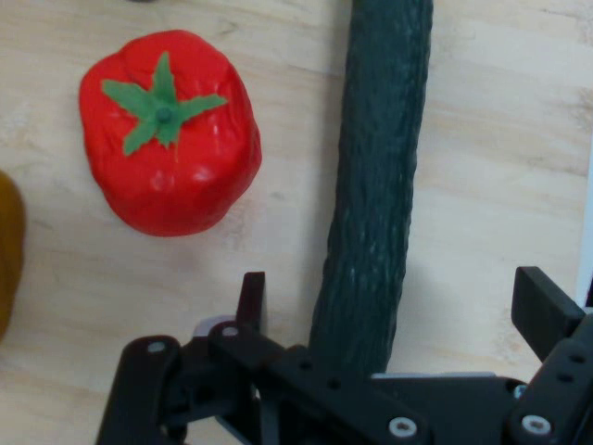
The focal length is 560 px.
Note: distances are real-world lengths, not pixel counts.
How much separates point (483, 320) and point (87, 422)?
0.183 metres

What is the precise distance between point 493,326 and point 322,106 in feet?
0.443

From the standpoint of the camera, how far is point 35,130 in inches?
10.60

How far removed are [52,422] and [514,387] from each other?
0.665 feet

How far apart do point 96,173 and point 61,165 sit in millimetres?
69

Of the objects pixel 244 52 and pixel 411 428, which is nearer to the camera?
pixel 411 428

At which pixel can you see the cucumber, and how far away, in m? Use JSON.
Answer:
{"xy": [374, 185], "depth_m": 0.238}

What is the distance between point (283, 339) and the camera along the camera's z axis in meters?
0.257

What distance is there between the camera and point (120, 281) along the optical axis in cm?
25.6

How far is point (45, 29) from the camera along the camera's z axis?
281 millimetres

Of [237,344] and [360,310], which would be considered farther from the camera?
[360,310]

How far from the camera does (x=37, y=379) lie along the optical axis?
0.244 meters

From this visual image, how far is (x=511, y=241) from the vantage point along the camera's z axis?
27.6cm

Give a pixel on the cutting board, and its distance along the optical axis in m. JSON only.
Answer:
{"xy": [500, 185], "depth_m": 0.282}

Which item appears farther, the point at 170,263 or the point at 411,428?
the point at 170,263

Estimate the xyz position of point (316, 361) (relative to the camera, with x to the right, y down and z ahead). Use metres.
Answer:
(0.004, 0.029, 0.116)

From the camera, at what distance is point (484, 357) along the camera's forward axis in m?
0.262

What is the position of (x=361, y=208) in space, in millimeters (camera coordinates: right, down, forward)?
(27, -6, 236)

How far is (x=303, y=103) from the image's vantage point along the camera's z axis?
283mm
